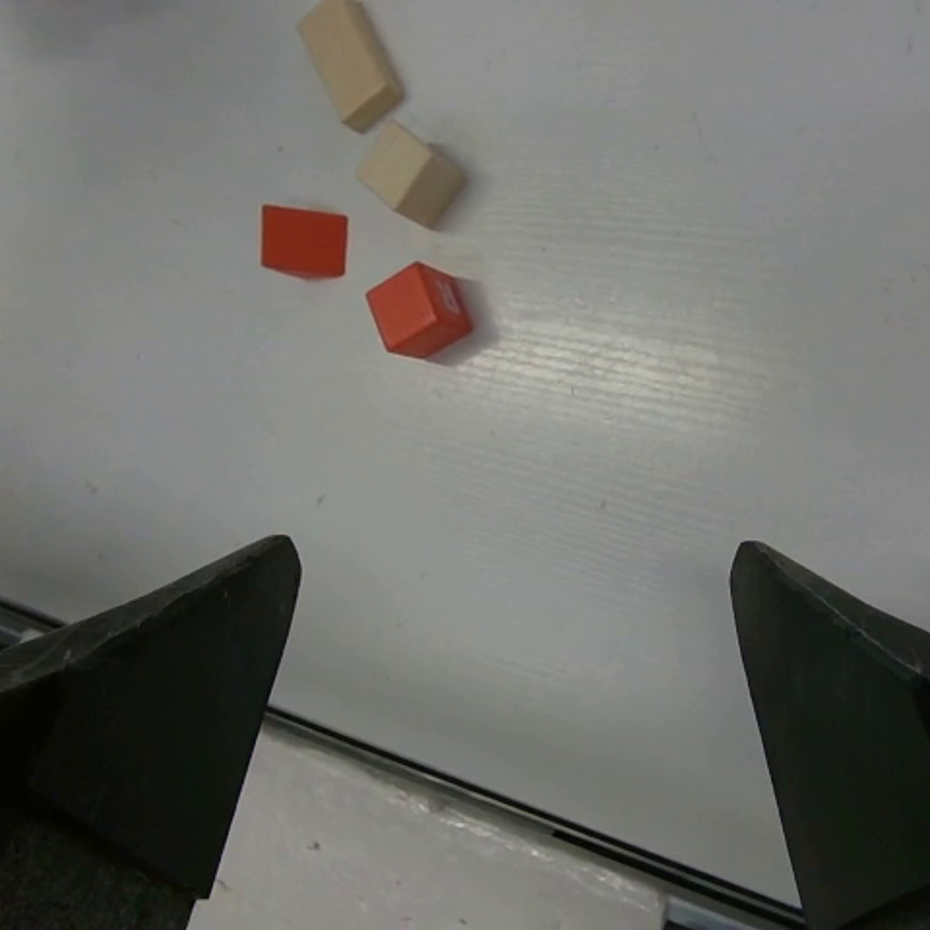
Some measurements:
how much left or right till im lined up with the tan cube near (409, 171)
(in inches) Format: JSON Positive means left.

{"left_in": 2.0}

Can you see if the red cube near (417, 309) is left of the fingertips? Format: JSON

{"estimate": true}

Where is the red wedge near (305, 241) left-right relative to the gripper fingers, and how far, in inches? Format: JSON Count left as positive.

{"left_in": 4.2}

Is the tan slab near (353, 62) positioned to the left or right of the gripper in this frame? Format: JSON

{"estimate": "left"}

Forward distance along the tool axis, fingertips to the red wedge near (305, 241), in inches? Format: JSON

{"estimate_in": 9.0}

Along the line the hand is pointing, how far ahead of the fingertips does the red cube near (417, 309) lie, in inches? Format: JSON

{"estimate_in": 6.7}

